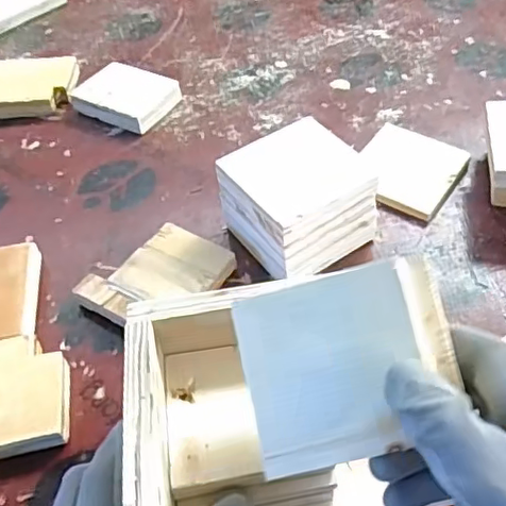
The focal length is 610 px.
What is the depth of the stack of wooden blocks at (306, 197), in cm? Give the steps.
Edges: (232, 234), (371, 166)
Real span ~ 12.2 cm
Span in pixels = sqrt((371 - 232)**2 + (234 - 166)**2) = 155 px
Distance = focal length * real span / span in pixels = 610 * 12.2 / 155 = 48.0 cm
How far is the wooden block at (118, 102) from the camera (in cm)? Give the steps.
Edges: (81, 83), (170, 111)
Real span ~ 9.6 cm
Span in pixels = sqrt((170 - 81)**2 + (111 - 83)**2) = 93 px
Distance = focal length * real span / span in pixels = 610 * 9.6 / 93 = 63.0 cm
